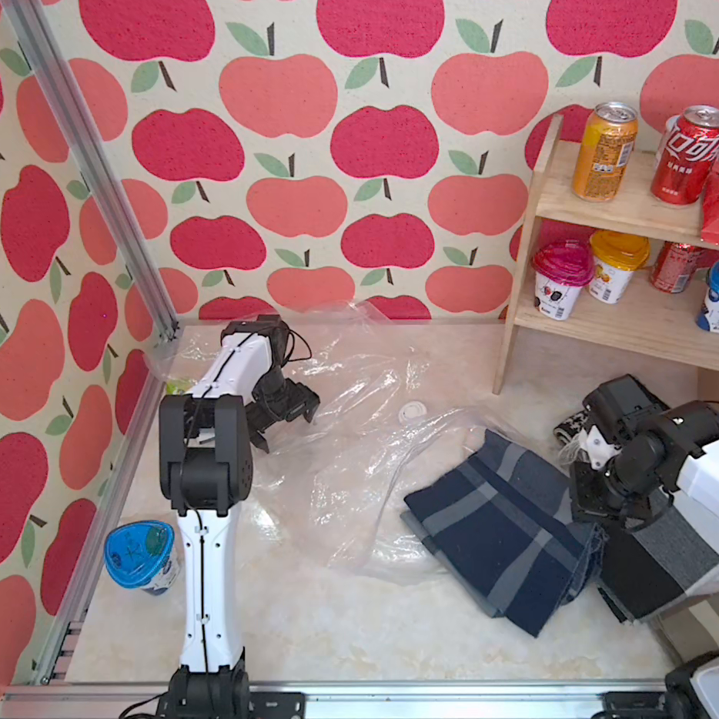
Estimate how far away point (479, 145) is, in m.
0.98
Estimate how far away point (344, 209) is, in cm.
106.4
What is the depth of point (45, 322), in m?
0.87
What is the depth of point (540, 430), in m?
1.06
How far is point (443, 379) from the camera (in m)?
1.13
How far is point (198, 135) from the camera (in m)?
0.95
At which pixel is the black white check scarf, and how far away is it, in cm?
(649, 568), 81.0 cm
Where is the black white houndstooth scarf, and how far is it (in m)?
(654, 401), 1.050 m
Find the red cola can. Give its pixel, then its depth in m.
(690, 145), 0.709 m
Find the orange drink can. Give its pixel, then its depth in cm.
(603, 158), 73.1 cm
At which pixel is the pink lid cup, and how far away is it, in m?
(561, 267), 0.871 m
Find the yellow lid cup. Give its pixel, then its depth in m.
(615, 255), 0.891 m
